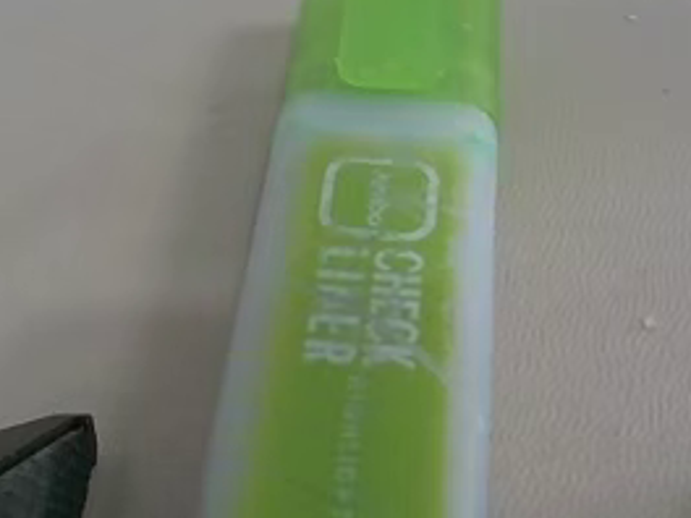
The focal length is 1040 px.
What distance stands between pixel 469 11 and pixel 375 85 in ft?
0.058

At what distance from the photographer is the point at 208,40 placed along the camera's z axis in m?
0.158

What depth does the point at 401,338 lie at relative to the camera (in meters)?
0.093

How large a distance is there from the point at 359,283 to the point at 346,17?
0.041m

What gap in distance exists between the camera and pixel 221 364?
4.59 inches

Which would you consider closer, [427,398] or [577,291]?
[427,398]

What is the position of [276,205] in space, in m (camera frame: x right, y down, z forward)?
(-0.007, -0.005, 0.106)

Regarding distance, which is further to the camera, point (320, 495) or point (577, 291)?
point (577, 291)

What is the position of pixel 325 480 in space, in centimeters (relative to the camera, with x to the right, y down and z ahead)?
(-0.2, 1.8, 8.3)

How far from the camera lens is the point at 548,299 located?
12.0cm

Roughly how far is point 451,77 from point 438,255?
0.027m

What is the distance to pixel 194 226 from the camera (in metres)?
0.131

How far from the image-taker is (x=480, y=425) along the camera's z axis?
0.292ft

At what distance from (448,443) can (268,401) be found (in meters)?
0.016

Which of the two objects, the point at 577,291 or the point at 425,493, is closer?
the point at 425,493

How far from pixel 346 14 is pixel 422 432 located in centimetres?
5.9

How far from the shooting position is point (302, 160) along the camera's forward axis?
0.362 feet

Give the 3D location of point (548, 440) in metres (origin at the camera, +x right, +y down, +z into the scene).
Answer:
(0.021, 0.019, 0.106)

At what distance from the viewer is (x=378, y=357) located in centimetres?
9.1

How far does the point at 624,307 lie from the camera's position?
4.66 inches
